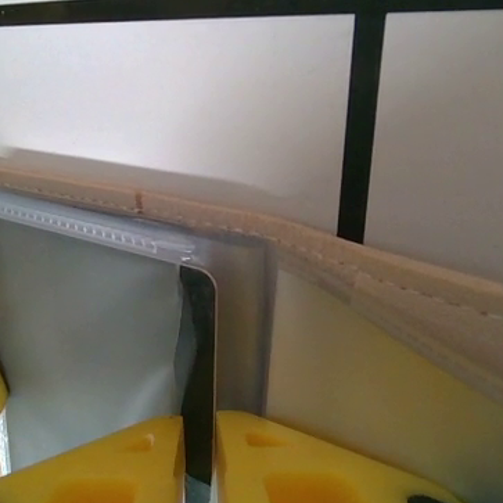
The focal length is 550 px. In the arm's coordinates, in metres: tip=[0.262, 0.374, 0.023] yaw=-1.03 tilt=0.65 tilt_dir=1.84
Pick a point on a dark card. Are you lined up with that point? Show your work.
Dark card: at (200, 331)
Going straight down, the gripper lands at: (207, 433)
Offset right in the image ≈ -0.003 m
Offset up in the image ≈ 0.017 m
Image right, in the arm's axes = (cos(yaw), sin(yaw)) = (cos(-1.03), sin(-1.03)) = (0.515, -0.857)
Image up, in the arm's axes = (-sin(yaw), cos(yaw)) = (0.857, 0.515)
Move = offset right × image right + offset up × image up = -0.003 × (0.515, -0.857) + 0.017 × (0.857, 0.515) = (0.013, 0.011) m
Target = tip + move = (0.262, 0.374) + (0.013, 0.011) = (0.275, 0.385) m
Length of the move = √(0.013² + 0.011²) = 0.017 m
Lined up (within 0.02 m)? 0.017 < 0.02, so yes
